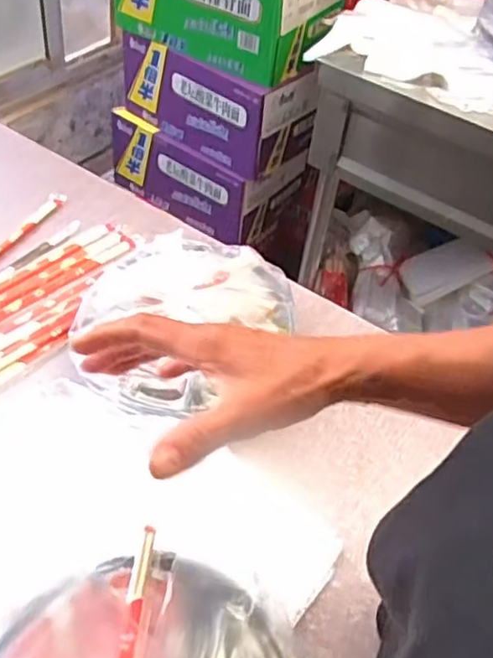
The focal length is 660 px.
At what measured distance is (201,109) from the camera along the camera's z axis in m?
1.386

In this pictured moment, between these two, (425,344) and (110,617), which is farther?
(110,617)

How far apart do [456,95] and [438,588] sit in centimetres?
99.0

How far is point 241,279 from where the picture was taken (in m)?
0.674

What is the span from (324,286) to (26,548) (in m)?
1.164

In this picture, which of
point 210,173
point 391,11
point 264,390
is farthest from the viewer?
point 210,173

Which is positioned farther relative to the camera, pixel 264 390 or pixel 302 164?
pixel 302 164

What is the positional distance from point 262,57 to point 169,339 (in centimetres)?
101.1

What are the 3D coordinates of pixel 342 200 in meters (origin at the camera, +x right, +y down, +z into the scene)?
(0.256, -0.343, 1.719)

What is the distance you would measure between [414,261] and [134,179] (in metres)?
0.743

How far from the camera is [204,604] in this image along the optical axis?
20.12 inches

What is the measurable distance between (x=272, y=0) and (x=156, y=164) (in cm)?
53.3

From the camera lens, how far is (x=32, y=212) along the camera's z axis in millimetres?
826

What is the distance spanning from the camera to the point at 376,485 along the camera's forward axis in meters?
0.625

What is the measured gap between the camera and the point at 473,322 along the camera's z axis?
1.561m

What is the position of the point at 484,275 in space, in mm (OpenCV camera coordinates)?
(571, -131, 1568)

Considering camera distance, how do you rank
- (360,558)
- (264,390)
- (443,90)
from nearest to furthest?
(264,390) → (360,558) → (443,90)

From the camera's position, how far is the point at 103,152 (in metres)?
1.867

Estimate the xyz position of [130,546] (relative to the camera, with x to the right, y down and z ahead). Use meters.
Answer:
(-0.094, 0.174, 0.563)

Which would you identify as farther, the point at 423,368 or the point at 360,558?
the point at 360,558

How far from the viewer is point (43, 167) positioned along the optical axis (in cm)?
86.7

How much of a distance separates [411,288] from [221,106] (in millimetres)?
638

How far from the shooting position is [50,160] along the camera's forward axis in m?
0.876
